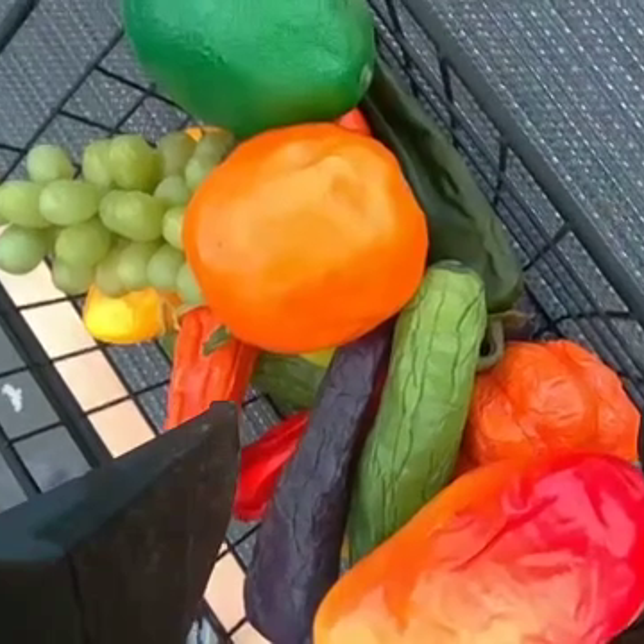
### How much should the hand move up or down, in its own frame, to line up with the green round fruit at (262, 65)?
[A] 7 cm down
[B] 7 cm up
B

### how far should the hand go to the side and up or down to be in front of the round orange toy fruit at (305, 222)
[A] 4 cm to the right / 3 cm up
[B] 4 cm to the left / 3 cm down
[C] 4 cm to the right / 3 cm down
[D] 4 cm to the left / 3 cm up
D

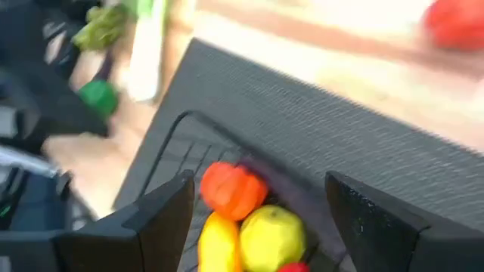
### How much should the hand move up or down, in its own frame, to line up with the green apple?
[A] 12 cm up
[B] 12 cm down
B

